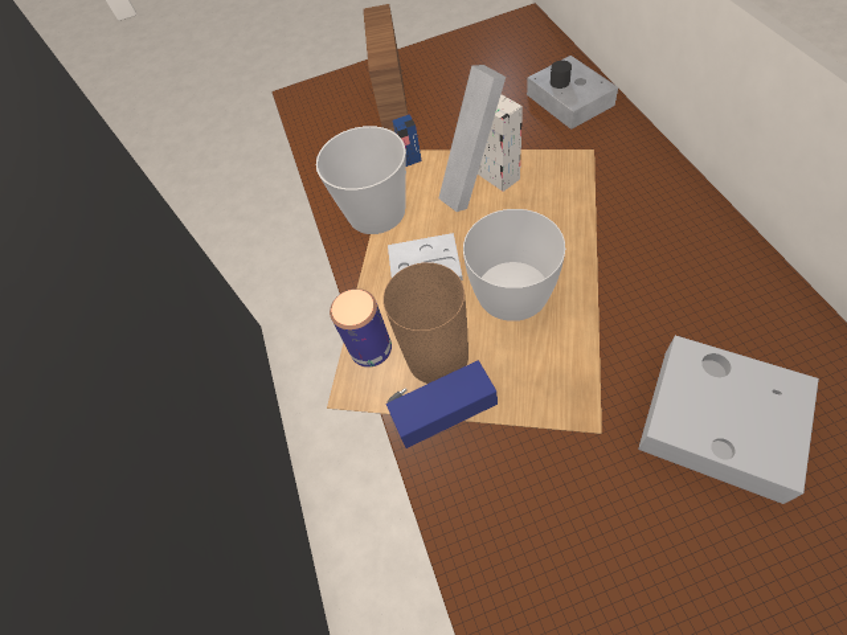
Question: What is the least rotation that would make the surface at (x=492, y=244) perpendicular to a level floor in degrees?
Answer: 9

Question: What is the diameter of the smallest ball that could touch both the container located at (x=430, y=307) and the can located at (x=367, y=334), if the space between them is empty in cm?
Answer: 2.1

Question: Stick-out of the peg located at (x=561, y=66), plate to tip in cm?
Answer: 3.4

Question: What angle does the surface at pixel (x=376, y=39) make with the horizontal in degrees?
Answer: 0

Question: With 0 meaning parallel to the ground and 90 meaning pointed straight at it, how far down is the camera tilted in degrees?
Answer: 57

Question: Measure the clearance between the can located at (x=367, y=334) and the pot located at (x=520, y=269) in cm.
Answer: 13.8

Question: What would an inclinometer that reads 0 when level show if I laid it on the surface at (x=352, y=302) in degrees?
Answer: 0

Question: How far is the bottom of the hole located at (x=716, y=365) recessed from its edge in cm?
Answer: 2.0

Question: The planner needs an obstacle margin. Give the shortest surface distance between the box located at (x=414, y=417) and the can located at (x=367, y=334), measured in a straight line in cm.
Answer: 8.3

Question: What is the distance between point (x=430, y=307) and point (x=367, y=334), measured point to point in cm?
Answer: 10.7

